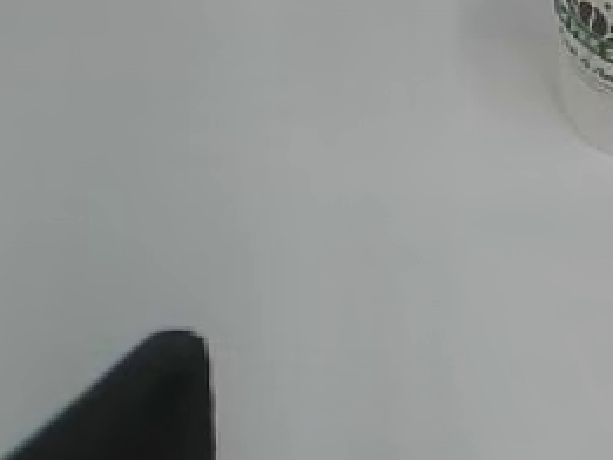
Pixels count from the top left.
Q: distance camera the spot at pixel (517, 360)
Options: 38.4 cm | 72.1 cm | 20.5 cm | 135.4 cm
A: 38.4 cm
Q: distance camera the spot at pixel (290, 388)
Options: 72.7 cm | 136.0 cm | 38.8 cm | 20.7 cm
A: 38.8 cm
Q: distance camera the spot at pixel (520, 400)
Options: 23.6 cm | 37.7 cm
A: 37.7 cm
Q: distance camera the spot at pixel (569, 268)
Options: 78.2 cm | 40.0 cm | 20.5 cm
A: 40.0 cm
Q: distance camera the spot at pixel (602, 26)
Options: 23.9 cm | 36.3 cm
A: 36.3 cm
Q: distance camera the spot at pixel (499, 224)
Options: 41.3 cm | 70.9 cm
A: 41.3 cm
